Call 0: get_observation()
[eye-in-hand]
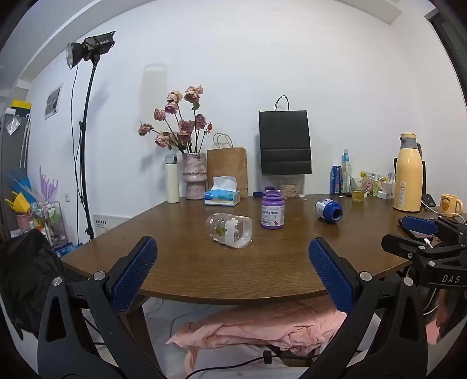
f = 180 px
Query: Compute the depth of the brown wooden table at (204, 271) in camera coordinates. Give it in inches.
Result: I'd say 10.9 in.
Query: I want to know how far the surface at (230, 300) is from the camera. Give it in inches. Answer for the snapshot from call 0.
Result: That's 8.2 in.
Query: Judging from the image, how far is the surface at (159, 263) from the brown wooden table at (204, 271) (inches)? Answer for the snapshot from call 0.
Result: The distance is about 3.5 in.
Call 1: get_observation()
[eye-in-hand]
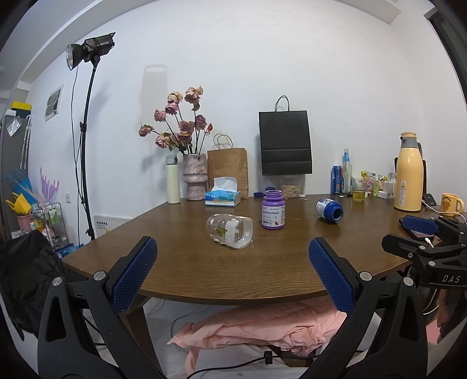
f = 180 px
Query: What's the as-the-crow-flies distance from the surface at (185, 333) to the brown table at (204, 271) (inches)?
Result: Around 6.7 in.
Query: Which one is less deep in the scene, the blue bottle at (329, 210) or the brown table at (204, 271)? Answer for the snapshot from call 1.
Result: The brown table is closest.
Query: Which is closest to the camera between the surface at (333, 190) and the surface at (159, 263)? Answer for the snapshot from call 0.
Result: That's the surface at (159, 263).
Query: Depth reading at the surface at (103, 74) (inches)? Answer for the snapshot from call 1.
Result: Somewhere near 38.3 in.
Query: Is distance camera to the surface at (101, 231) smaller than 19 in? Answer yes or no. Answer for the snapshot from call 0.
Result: no
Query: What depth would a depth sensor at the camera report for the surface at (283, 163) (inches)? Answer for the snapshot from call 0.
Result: I'd say 33.5 in.
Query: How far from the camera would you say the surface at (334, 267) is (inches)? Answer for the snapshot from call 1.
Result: 2.9 in.
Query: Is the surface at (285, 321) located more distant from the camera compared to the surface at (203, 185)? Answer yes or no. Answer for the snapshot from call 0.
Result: no
